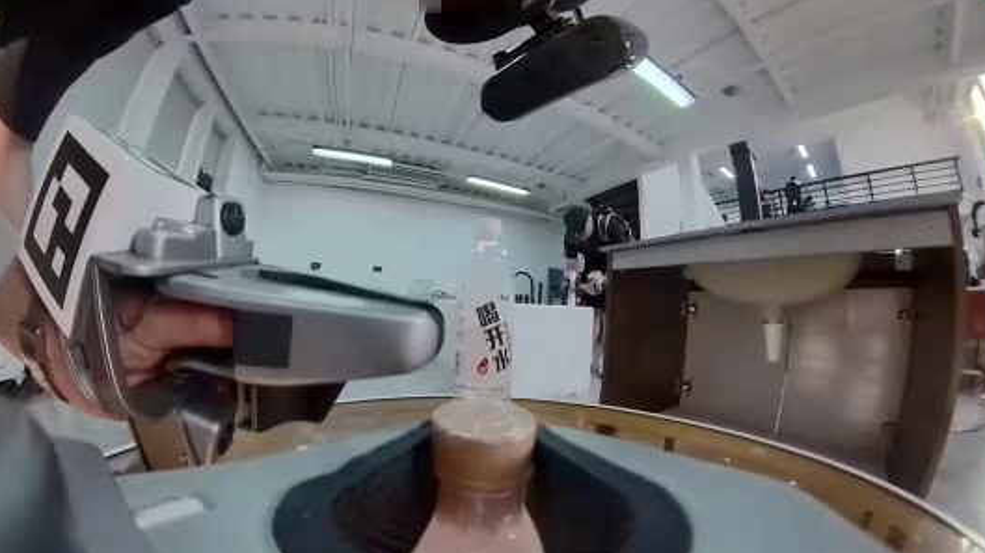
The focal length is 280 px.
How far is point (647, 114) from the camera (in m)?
2.92
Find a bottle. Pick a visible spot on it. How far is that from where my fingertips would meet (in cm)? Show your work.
Where the fingertips would meet: at (461, 420), depth ~ 10.7 cm
Bottle: at (485, 289), depth ~ 28.0 cm
Ahead = object depth - fingertip depth = 28.0 - 10.7 = 17.3 cm
Right of the fingertips ~ 1.4 cm
Down from the fingertips ~ -5.2 cm
Total distance = sqrt(ahead**2 + right**2 + down**2) = sqrt(17.3**2 + 1.4**2 + (-5.2)**2) = 18.1 cm
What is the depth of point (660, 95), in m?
2.54
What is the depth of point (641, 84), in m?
2.44
